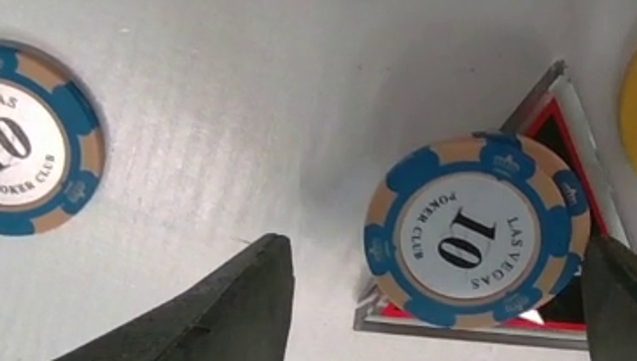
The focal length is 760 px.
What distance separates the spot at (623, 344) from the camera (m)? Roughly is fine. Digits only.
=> 0.11
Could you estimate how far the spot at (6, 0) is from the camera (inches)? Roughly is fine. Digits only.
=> 6
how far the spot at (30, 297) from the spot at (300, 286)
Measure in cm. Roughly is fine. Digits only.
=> 6
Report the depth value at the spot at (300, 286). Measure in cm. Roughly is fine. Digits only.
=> 17
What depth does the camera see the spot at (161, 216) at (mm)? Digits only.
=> 168
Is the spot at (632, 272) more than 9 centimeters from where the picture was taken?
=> yes
